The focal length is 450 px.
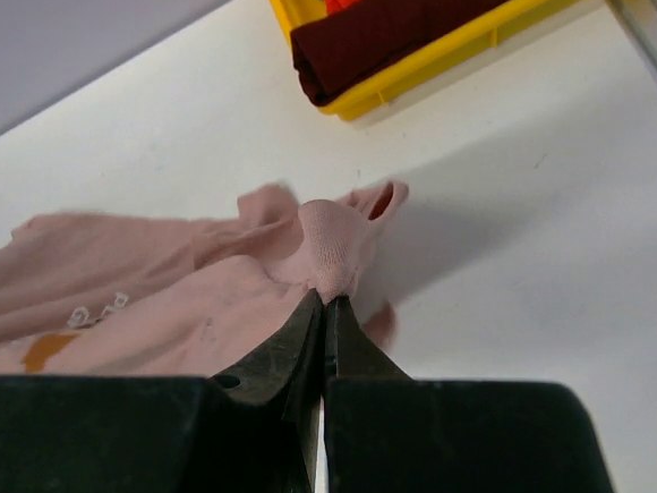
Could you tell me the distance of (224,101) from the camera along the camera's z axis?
543 mm

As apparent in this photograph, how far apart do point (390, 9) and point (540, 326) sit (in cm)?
31.4

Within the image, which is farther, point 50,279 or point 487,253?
point 50,279

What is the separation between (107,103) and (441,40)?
450 millimetres

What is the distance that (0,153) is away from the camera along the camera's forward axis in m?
0.653

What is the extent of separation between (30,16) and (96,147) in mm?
160

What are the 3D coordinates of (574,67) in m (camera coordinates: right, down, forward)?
(0.240, -0.175, 0.421)

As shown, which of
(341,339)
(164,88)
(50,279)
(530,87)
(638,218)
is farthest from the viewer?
(164,88)

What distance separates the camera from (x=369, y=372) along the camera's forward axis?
8.0 centimetres

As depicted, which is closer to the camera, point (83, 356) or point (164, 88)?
point (83, 356)

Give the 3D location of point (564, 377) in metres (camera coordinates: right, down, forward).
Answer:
(0.207, 0.115, 0.380)

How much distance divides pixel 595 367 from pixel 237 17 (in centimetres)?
55.5

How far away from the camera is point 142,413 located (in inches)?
1.29

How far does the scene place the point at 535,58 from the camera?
1.426ft

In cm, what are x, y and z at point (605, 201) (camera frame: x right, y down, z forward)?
(25.2, -4.1, 39.3)

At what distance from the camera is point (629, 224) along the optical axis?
384 mm

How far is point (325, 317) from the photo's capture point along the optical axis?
117mm

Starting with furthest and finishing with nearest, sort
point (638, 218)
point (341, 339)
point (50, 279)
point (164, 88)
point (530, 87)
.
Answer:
point (164, 88) → point (50, 279) → point (530, 87) → point (638, 218) → point (341, 339)

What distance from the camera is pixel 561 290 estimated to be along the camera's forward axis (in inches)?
15.44

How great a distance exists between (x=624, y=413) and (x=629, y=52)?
33.0 cm

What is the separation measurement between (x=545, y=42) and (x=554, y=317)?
0.272 meters

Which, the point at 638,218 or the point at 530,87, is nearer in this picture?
the point at 638,218

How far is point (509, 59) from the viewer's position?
1.452ft
